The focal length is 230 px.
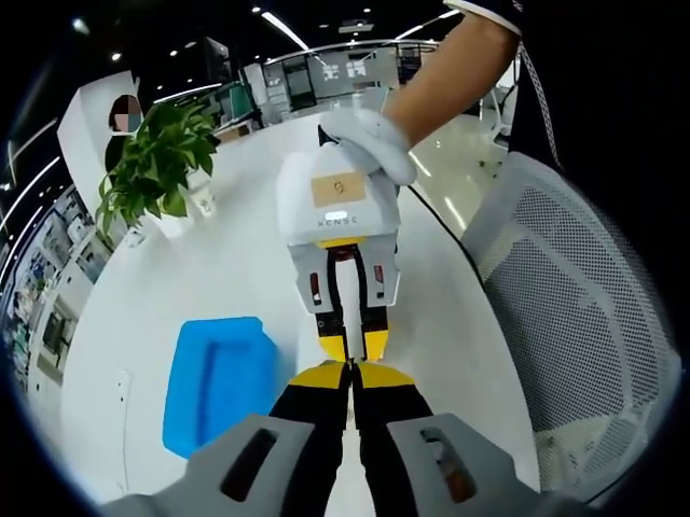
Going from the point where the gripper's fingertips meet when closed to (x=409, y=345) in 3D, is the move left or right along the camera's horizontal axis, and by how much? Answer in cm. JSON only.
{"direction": "right", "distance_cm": 6.0}

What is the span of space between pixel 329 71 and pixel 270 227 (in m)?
5.983

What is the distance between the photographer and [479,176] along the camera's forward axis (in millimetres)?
1873

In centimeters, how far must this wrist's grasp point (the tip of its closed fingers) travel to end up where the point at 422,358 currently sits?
12.9

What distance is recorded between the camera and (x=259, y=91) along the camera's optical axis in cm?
401.6

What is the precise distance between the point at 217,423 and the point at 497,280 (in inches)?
16.24

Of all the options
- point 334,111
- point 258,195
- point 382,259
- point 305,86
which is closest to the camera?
point 334,111

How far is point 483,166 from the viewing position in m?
2.008

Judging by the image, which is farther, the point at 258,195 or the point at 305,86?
the point at 305,86

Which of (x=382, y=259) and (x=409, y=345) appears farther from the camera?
(x=409, y=345)

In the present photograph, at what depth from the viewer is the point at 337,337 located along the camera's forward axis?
0.184 metres

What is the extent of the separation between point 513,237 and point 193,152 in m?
0.601

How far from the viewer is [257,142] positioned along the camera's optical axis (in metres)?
1.036

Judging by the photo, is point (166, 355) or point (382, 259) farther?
point (166, 355)

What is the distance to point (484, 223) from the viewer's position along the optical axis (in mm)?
276

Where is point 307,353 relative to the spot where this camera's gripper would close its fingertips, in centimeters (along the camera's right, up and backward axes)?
(-5.1, -4.6, -12.2)

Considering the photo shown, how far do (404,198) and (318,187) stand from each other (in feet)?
1.116

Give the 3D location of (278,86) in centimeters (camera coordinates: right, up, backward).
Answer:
(-175.8, 428.8, -422.7)

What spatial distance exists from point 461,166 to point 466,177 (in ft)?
0.846

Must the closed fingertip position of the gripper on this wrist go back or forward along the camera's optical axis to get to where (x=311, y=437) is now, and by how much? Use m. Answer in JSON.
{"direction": "back", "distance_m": 0.066}

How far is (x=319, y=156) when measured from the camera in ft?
0.359

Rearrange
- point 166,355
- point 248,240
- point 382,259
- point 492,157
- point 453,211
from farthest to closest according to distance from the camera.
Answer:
point 492,157 > point 453,211 > point 248,240 > point 166,355 > point 382,259

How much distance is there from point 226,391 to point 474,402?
0.888 feet

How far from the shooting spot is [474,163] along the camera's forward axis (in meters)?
2.071

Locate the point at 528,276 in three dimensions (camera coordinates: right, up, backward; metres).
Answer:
(0.225, -0.020, -0.222)

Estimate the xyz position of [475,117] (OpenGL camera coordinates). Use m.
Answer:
(2.643, 2.988, -3.558)

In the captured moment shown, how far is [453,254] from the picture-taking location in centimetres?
30.1
